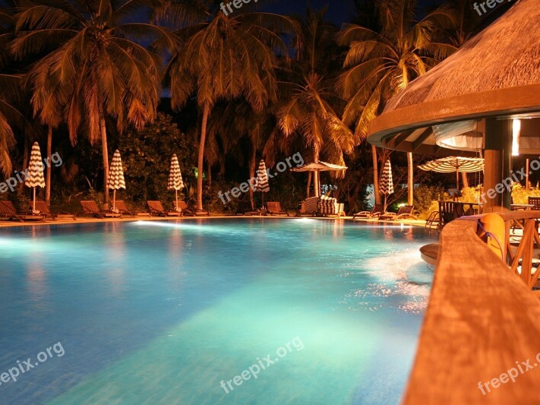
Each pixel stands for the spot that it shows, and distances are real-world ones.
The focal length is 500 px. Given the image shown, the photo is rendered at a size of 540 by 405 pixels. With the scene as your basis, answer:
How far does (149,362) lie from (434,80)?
6.24 m

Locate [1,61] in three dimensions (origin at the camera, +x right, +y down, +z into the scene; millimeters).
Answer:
(-13350, -7037, 25419)

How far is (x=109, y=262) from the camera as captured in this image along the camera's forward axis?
463 inches

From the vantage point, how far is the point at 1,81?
23.1 m

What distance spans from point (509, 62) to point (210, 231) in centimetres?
1401

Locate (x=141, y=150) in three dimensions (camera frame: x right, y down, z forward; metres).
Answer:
(-7.20, -2.94, 28.47)

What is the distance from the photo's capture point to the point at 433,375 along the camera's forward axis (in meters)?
0.92

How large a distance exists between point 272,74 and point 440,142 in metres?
19.0

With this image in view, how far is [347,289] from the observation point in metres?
9.14

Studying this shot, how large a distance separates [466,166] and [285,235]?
7.72m

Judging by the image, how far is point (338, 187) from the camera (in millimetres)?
33196

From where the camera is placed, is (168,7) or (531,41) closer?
(531,41)

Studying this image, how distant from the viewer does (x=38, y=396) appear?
4579 mm

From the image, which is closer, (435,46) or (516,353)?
(516,353)

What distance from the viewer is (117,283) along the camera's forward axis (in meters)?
9.46

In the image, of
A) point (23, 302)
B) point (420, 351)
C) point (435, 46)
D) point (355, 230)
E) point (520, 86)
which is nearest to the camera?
point (420, 351)

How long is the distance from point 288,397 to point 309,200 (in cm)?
2416

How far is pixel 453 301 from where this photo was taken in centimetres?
130

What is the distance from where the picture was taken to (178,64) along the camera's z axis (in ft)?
86.5

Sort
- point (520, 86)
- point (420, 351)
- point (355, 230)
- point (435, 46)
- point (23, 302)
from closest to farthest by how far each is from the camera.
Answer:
1. point (420, 351)
2. point (520, 86)
3. point (23, 302)
4. point (355, 230)
5. point (435, 46)

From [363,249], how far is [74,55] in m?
17.2

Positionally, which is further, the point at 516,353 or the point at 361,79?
the point at 361,79

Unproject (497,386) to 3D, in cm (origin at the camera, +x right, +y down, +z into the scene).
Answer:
(41, 33, 90)
